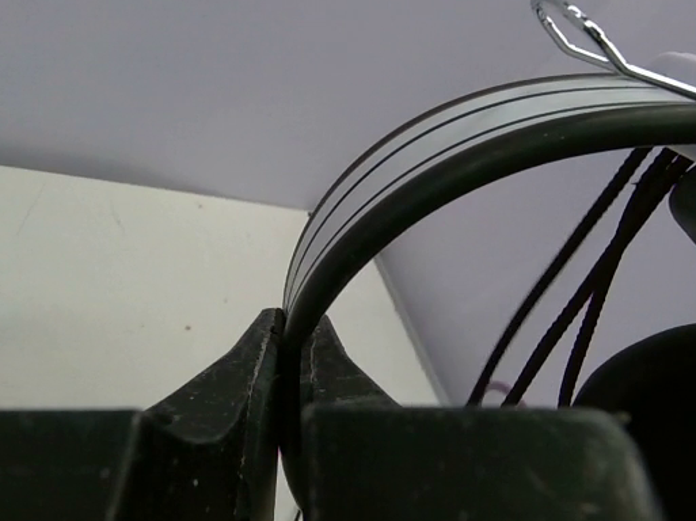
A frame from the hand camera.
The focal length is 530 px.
Depth-wise, of the spot at pixel 26,198 and the spot at pixel 655,353, the nearer is the spot at pixel 655,353.
Depth-wise, of the spot at pixel 122,240 and the spot at pixel 558,266, the nearer is the spot at pixel 122,240.
Measured from the camera, the spot at pixel 547,254 is 80.4 centimetres away.
